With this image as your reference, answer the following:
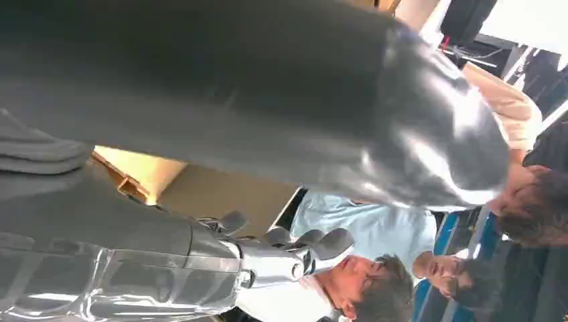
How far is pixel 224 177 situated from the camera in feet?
1.694

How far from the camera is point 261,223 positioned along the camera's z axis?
1.342 feet

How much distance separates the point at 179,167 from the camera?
0.582 metres

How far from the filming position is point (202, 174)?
0.546 meters
